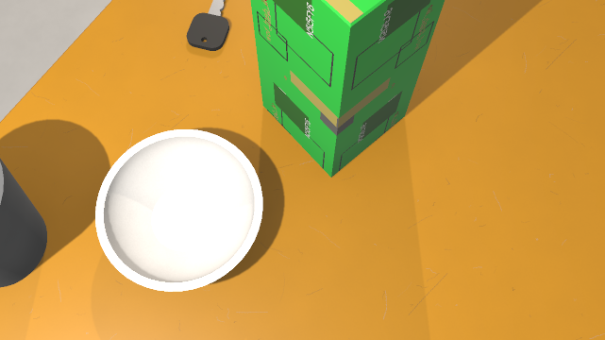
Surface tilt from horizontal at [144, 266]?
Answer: 48 deg
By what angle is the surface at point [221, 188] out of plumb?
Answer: 56 deg
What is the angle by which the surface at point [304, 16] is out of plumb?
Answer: 0 deg
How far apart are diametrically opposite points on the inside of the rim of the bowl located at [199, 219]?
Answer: 8.2 cm
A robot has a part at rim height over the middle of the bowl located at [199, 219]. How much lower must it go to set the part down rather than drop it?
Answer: 2.2 cm
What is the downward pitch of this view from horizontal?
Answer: 69 deg
